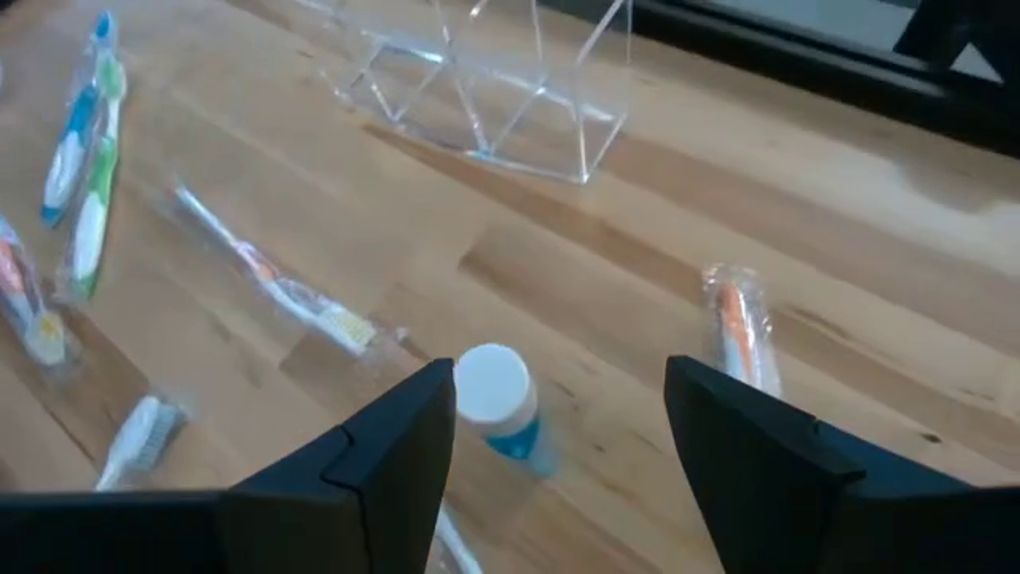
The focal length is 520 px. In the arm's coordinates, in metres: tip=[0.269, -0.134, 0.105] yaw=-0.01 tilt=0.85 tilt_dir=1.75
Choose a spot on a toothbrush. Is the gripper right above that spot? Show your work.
Toothbrush: pixel (147, 429)
Going straight down, the gripper lands at: (606, 456)
Offset right in the picture ≈ -0.204 m
Offset up in the picture ≈ 0.013 m
Picture right, in the arm's axes = (cos(yaw), sin(yaw)) = (cos(-0.01), sin(-0.01)) = (1.000, -0.010)
Picture up, in the arm's axes = (-sin(yaw), cos(yaw)) = (0.010, 1.000)
Move = offset right × picture right + offset up × picture up = -0.204 × (1.000, -0.010) + 0.013 × (0.010, 1.000) = (-0.204, 0.015) m
New position = tip + move = (0.269, -0.134) + (-0.204, 0.015) = (0.065, -0.119) m
Distance to move = √((-0.204)² + 0.015²) = 0.205 m
Lined up (within 0.02 m)? 0.205 ≥ 0.02, so no
